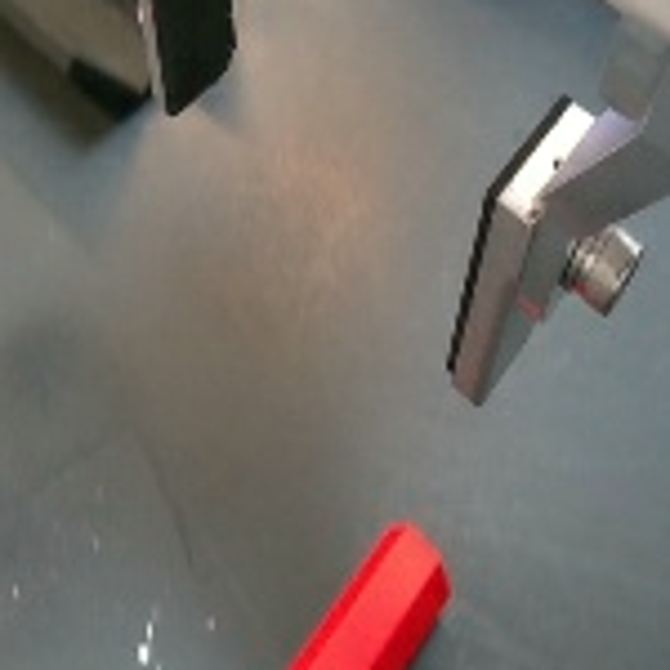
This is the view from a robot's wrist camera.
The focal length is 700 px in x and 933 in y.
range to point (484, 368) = 129 mm
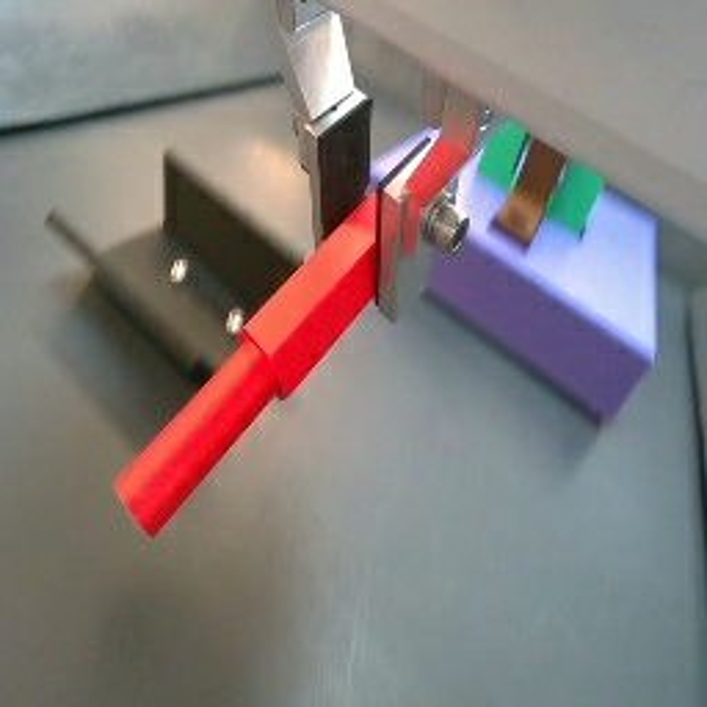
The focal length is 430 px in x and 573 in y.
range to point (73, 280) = 270 mm
